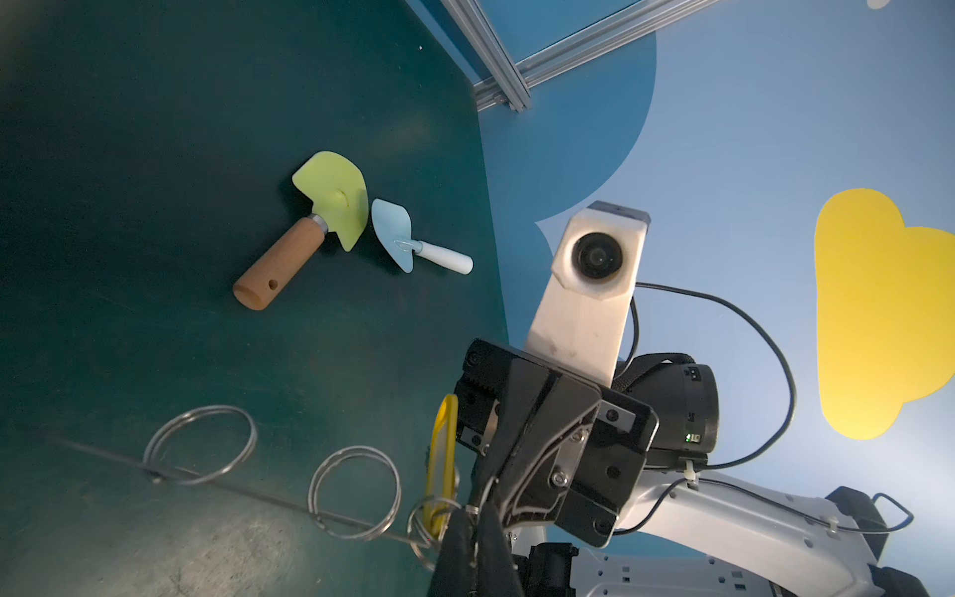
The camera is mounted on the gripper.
What are the camera-frame x, y, z coordinates of the wooden handle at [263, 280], in centimeters? The axes are x right, y down, z forward.
(-13.7, -3.1, 22.2)
What is the camera-relative position of the pale blue trowel, in centimeters, with the axes x right, y down, z forward?
(-8.7, -11.4, 36.1)
